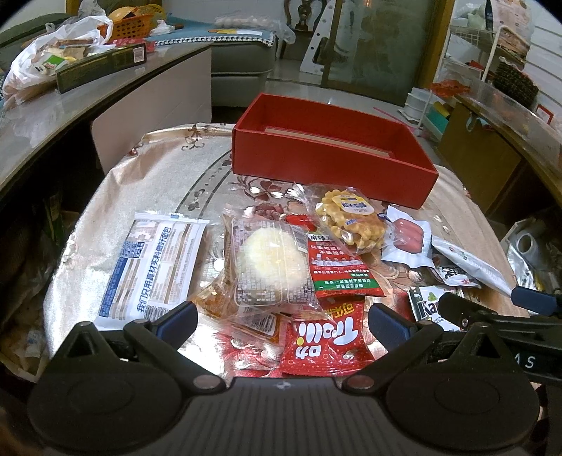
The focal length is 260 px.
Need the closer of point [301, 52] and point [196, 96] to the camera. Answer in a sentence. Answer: Point [196, 96] is the nearer one.
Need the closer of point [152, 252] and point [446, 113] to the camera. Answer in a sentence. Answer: Point [152, 252] is the nearer one.
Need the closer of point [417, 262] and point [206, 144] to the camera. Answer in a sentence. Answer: Point [417, 262] is the nearer one.
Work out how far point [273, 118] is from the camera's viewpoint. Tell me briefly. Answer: Roughly 449 millimetres from the viewpoint.
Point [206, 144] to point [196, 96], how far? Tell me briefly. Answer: About 333 millimetres, straight-line.
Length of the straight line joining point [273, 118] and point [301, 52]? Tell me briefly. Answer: Approximately 2561 millimetres.
